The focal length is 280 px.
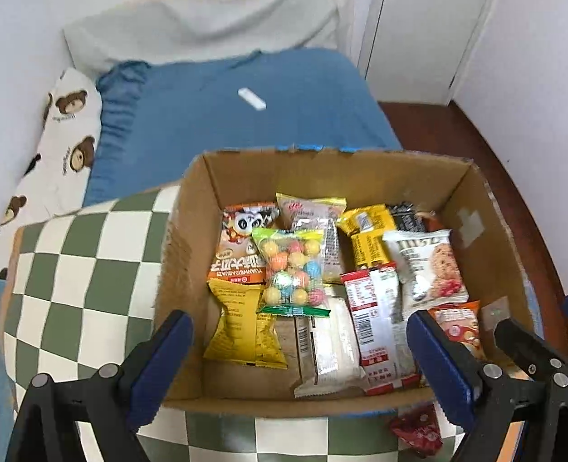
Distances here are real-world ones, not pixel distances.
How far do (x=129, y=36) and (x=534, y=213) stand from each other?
8.334 feet

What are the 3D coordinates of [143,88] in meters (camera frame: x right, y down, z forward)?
(-0.663, -0.656, 1.063)

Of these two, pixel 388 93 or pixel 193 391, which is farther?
pixel 388 93

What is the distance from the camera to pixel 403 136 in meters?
1.602

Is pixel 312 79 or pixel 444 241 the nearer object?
pixel 444 241

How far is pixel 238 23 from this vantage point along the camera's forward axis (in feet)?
3.563

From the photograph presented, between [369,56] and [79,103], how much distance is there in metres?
1.602

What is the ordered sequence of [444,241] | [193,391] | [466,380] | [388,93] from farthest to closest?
[388,93] → [444,241] → [193,391] → [466,380]

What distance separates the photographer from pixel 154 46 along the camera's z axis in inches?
42.49

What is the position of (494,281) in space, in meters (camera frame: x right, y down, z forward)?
(0.231, 0.056, 0.241)

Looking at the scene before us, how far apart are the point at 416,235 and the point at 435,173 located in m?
0.086

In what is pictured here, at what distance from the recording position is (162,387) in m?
0.081

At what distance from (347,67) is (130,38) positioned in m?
1.108

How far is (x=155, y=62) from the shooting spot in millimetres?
1149

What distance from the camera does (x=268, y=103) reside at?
3.328 ft

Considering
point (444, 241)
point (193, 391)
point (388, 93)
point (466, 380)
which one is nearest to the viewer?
point (466, 380)

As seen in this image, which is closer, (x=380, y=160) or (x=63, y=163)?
(x=380, y=160)

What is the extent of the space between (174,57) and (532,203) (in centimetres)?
226.5

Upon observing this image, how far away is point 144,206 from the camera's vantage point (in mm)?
364

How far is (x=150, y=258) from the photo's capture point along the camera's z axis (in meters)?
0.327

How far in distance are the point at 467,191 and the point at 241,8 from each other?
1.325 m

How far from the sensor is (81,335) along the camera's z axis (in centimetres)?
27.4

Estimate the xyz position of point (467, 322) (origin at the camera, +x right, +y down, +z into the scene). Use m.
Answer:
(0.187, 0.095, 0.233)
